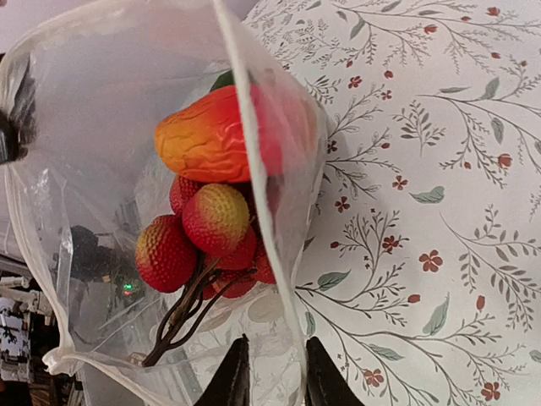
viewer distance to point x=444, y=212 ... 0.185 meters
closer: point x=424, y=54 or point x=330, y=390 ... point x=330, y=390
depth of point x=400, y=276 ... 0.194 meters
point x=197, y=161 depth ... 0.143 meters
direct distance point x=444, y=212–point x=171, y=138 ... 0.189 meters
